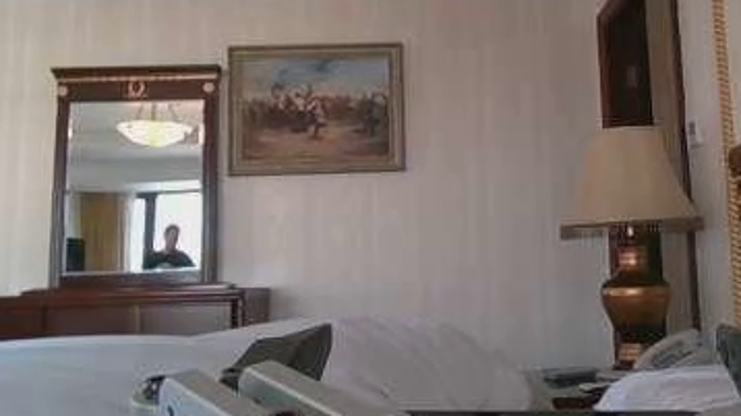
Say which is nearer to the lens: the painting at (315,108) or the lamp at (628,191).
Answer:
the lamp
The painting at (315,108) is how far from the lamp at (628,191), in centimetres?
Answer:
approximately 185.3 centimetres
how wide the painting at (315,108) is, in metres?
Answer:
approximately 0.779 metres
